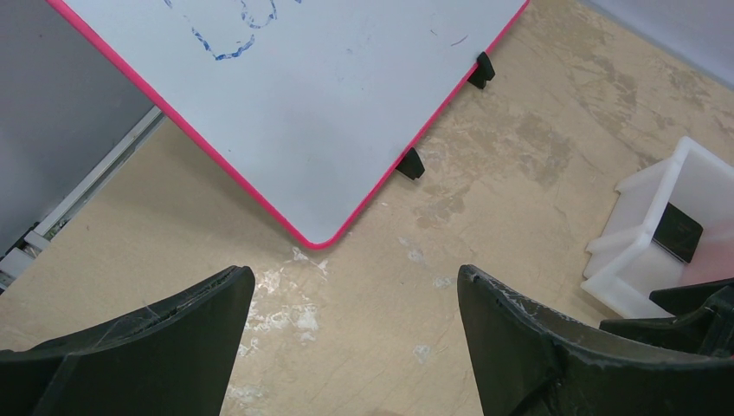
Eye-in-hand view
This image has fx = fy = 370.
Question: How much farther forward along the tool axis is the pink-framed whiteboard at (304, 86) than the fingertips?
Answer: 0.185 meters

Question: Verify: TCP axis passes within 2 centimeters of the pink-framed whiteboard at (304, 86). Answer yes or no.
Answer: No

